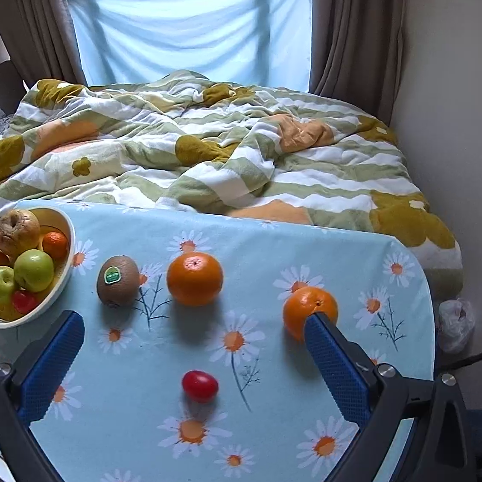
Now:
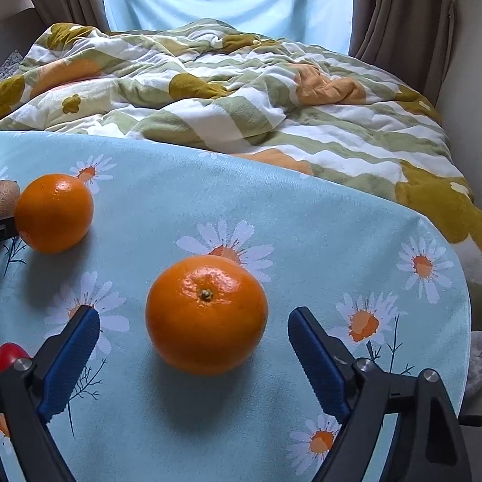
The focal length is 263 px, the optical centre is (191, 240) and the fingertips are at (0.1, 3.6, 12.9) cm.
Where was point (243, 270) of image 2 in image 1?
[324, 290]
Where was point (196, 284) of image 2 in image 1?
[310, 300]
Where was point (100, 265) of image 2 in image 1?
[233, 305]
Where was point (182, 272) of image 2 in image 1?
[300, 296]
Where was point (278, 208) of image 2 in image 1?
[319, 253]
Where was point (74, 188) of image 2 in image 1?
[214, 262]
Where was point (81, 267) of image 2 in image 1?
[219, 309]
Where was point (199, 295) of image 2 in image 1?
[315, 304]
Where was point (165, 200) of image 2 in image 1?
[256, 258]
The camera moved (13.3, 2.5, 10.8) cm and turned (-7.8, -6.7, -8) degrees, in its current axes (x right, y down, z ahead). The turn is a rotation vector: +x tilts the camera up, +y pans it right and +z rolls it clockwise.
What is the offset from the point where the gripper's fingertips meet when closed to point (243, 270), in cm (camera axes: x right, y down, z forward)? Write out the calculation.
In image 1: (324, 290)
Lens distortion: too large to triangulate
Depth by eye ~ 11.9 cm
Right of the camera = (x - centre x) * depth / focal length = (243 - 191) * 11.9 / 263 = 2.4 cm
Down from the camera = (y - centre y) * depth / focal length = (270 - 240) * 11.9 / 263 = 1.4 cm
From the fingertips = (right, down, depth) - fingertips = (2.4, 1.4, 11.9) - (0.1, 3.6, 12.9) = (2.3, -2.2, -1.0) cm
Between the fingers? no
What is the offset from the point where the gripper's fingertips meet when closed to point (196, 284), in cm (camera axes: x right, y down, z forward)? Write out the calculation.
In image 1: (310, 300)
Lens distortion: too large to triangulate
Depth by eye ~ 11.1 cm
Right of the camera = (x - centre x) * depth / focal length = (196 - 191) * 11.1 / 263 = 0.2 cm
Down from the camera = (y - centre y) * depth / focal length = (284 - 240) * 11.1 / 263 = 1.9 cm
From the fingertips = (right, down, depth) - fingertips = (0.2, 1.9, 11.1) - (0.1, 3.6, 12.9) = (0.1, -1.7, -1.8) cm
Between the fingers? no
